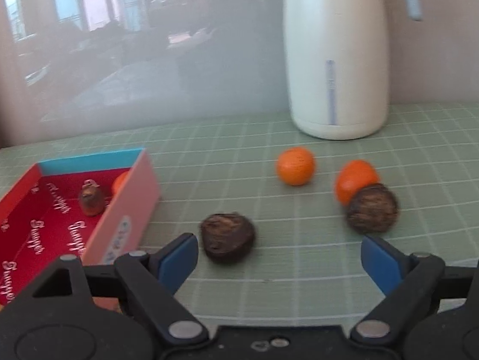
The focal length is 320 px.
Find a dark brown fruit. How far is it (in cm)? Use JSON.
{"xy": [374, 209], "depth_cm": 23.5}
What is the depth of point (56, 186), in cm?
32.6
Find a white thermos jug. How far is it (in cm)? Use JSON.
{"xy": [334, 8], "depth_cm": 31.3}
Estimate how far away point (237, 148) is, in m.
0.402
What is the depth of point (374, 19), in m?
0.324
